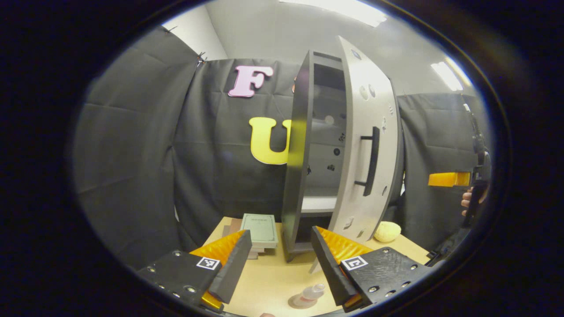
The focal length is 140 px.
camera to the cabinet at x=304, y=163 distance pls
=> 422 millimetres.
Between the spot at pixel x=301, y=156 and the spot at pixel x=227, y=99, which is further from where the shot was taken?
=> The spot at pixel x=227, y=99.
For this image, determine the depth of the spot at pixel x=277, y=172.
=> 895 millimetres.
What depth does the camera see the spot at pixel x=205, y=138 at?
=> 800 millimetres.
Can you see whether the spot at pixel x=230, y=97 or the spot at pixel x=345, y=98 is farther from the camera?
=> The spot at pixel x=230, y=97.
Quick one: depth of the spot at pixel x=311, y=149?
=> 701 millimetres.
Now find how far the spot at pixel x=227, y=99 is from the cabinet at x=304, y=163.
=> 766 millimetres.
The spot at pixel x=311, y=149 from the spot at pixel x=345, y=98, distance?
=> 419 millimetres.
